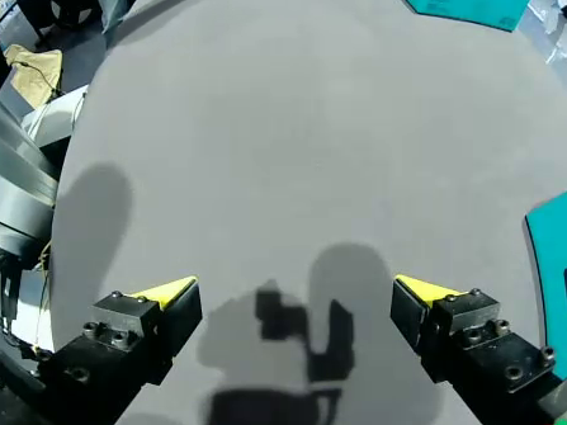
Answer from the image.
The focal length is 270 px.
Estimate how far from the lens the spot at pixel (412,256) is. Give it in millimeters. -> 236 mm
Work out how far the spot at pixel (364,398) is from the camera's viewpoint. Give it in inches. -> 7.8 in
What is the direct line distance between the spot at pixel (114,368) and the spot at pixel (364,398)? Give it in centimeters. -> 23.1 cm
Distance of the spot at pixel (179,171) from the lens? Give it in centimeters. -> 28.0 cm
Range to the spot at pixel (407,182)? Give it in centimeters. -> 25.9 cm
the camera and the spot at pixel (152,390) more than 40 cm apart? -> no
